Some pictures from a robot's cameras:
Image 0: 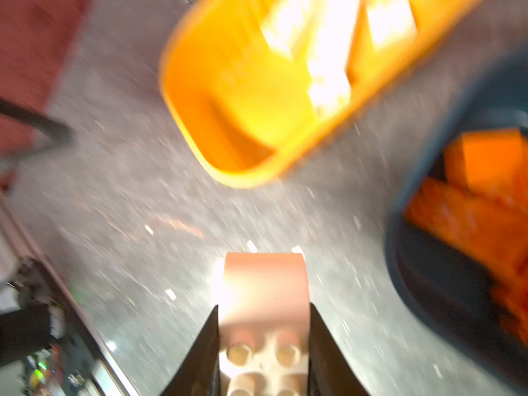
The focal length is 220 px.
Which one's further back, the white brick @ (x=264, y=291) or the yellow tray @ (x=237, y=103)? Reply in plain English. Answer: The yellow tray is further.
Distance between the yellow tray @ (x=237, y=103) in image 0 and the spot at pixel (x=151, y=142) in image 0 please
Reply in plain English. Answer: It's about 137 millimeters.
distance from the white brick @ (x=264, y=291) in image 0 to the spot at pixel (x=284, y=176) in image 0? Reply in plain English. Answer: Best guess: 160 millimeters.
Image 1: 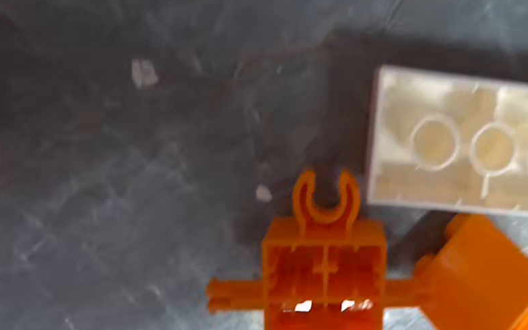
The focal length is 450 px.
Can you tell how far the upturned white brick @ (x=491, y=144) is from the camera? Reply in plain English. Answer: Around 107 millimeters.
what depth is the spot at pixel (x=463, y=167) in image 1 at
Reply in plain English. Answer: It's about 110 millimeters away.
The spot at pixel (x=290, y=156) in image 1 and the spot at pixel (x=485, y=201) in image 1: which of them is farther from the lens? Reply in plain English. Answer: The spot at pixel (x=290, y=156) in image 1 is the more distant one.
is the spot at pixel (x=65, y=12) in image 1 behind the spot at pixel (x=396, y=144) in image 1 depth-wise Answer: Yep
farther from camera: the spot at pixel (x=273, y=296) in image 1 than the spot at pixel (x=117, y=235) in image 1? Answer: Nope
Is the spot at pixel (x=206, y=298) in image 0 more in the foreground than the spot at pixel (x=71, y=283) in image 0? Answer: Yep
